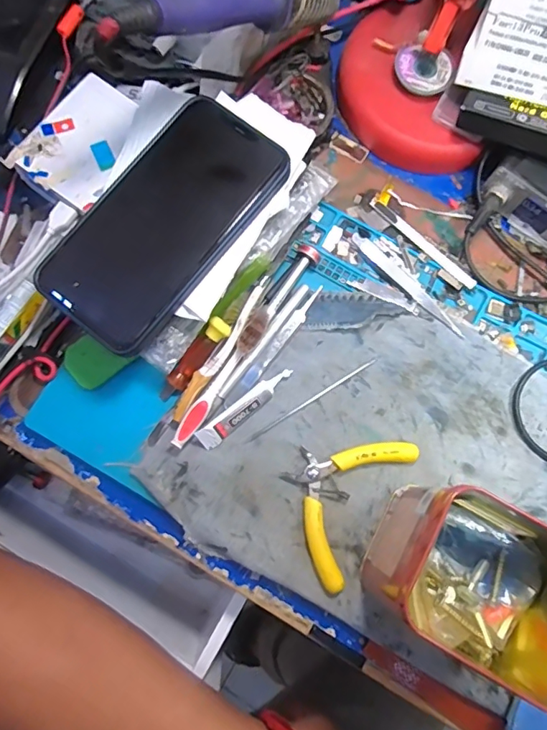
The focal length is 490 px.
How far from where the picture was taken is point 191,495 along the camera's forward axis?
1.065ft

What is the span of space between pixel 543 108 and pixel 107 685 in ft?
1.511

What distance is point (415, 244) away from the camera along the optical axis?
36.9 cm

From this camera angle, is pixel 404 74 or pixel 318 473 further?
pixel 404 74

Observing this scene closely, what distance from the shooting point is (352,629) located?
318 mm

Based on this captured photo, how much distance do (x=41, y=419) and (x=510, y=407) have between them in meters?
0.323

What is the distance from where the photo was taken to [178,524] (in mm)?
321

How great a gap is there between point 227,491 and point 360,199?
0.239 meters

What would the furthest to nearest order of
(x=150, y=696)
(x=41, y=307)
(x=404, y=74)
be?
1. (x=404, y=74)
2. (x=41, y=307)
3. (x=150, y=696)

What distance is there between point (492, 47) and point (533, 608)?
35.1 cm

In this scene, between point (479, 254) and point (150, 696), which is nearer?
point (150, 696)

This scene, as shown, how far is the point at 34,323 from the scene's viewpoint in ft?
1.090

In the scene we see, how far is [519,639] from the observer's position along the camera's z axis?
11.38 inches

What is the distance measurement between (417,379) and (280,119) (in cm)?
19.9

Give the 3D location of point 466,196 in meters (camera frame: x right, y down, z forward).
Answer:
(0.153, -0.133, 0.389)

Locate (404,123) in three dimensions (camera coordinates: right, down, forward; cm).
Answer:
(10.0, -18.4, 37.5)

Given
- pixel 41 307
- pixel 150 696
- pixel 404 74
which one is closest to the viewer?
pixel 150 696

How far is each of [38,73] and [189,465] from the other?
317mm

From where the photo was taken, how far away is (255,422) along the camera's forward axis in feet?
1.108

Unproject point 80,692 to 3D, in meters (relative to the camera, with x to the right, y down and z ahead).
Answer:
(-0.111, 0.189, 0.284)

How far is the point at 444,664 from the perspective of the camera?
309 millimetres

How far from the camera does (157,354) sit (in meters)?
0.311

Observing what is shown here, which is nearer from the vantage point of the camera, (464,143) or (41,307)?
(41,307)
